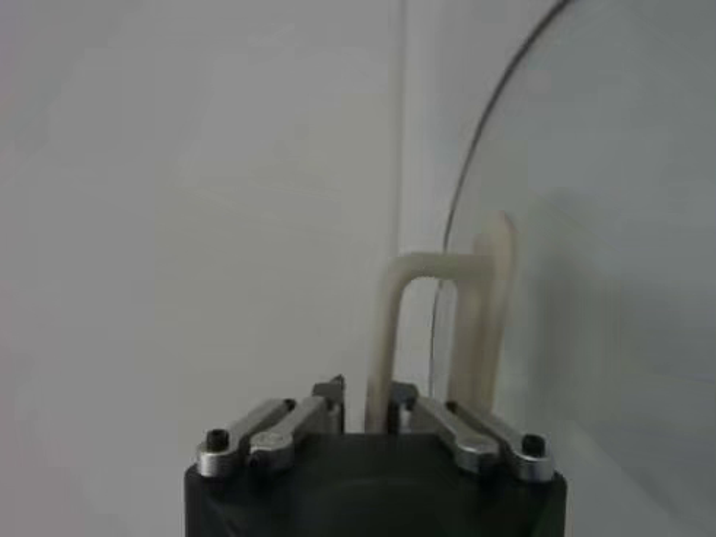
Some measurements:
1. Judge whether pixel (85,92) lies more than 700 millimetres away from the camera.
nope
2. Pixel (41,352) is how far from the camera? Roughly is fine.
522 millimetres
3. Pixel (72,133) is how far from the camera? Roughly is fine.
473 millimetres
